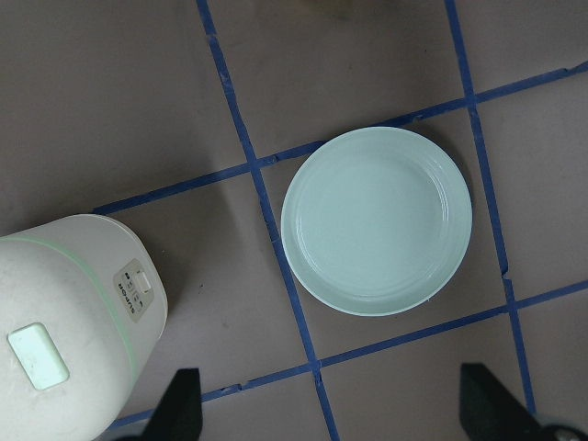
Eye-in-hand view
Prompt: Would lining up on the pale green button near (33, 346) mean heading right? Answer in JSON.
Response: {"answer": false}

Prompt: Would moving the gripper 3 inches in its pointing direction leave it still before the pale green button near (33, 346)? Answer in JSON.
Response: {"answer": true}

